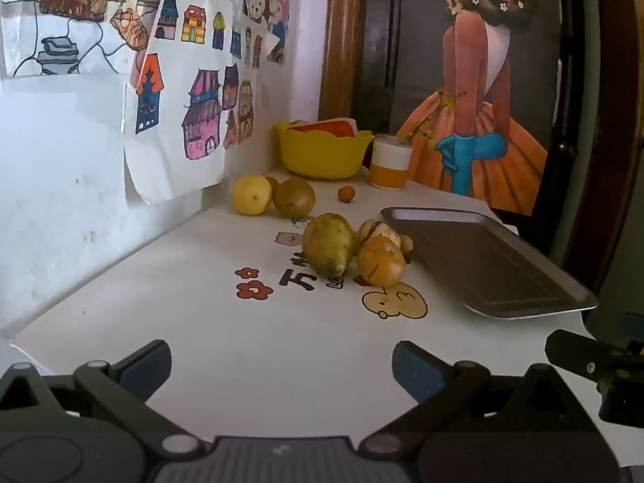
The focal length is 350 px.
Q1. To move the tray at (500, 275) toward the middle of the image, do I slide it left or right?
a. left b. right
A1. a

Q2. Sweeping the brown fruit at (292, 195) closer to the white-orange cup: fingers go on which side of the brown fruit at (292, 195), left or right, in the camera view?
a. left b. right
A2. a

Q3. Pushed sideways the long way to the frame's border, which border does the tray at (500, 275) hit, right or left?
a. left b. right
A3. a

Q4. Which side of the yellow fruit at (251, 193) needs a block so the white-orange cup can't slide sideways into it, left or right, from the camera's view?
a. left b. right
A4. b

